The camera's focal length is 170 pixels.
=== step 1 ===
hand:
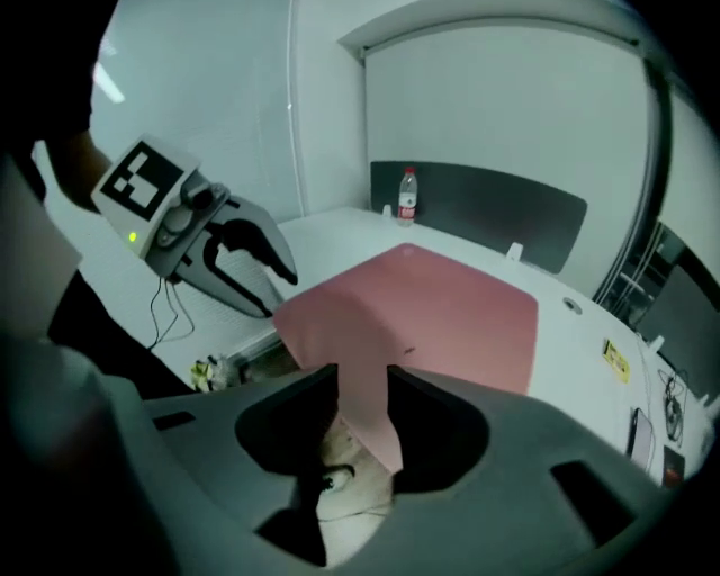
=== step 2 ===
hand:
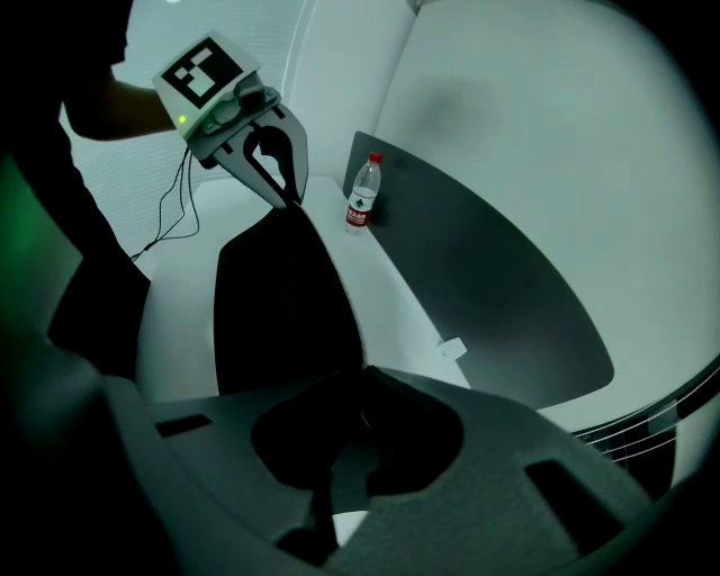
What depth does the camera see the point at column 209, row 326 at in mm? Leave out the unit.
234
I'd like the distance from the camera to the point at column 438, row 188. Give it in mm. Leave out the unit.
271
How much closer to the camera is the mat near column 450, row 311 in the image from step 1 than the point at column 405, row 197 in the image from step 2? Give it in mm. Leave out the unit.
68
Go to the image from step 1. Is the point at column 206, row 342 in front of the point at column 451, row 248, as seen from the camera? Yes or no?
No.
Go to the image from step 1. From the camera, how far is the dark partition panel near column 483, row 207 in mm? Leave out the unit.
451
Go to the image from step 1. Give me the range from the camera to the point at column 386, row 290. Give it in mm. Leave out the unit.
335
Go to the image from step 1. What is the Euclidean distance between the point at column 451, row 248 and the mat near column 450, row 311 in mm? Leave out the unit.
295
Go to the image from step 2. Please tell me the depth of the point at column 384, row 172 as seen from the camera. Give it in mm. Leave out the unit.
395
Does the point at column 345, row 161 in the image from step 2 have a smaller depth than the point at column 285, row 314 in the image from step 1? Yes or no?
No.
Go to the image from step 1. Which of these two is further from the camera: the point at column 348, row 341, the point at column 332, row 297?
point at column 332, row 297
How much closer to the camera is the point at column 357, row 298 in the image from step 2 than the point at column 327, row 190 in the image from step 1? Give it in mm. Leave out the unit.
513
